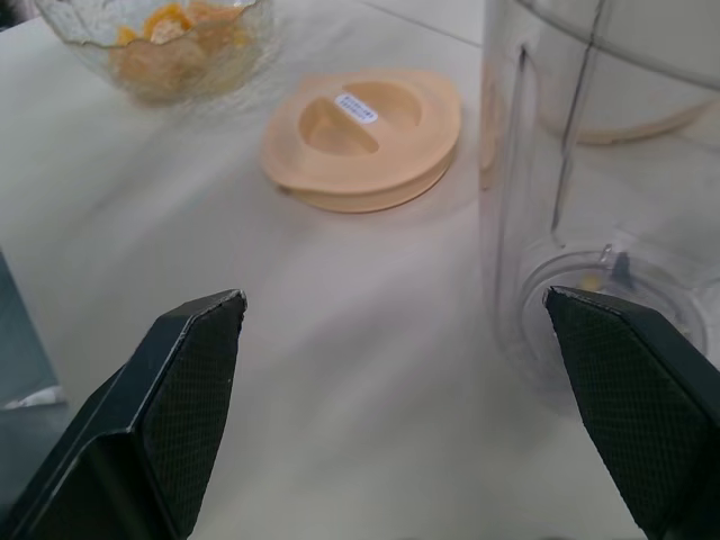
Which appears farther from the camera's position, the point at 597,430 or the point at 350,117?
the point at 350,117

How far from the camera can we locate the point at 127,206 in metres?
0.31

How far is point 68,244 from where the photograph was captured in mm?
295

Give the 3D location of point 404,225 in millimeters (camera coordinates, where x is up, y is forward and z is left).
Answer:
(26, 257, -27)

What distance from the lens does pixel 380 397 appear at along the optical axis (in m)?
0.20

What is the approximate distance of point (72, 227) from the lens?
0.30 m

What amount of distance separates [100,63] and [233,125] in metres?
0.11

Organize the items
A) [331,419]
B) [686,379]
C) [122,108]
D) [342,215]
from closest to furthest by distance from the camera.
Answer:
[686,379] < [331,419] < [342,215] < [122,108]

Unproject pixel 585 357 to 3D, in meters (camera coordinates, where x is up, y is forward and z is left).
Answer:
(-0.016, 0.086, -0.044)

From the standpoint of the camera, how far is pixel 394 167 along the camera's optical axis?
26.3cm

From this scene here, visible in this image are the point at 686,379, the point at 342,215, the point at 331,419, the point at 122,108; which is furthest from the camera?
the point at 122,108

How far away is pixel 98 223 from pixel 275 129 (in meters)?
0.14

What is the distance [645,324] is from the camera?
73 mm

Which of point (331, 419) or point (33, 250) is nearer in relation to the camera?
point (331, 419)

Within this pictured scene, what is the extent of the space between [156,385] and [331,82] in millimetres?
289

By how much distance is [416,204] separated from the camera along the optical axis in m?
0.26

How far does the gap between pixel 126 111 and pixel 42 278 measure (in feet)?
0.55

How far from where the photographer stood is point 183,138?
0.34 metres

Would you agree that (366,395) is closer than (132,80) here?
Yes

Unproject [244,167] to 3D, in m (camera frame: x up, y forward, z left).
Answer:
(0.072, 0.308, 0.077)

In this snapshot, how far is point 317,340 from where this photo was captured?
219 millimetres
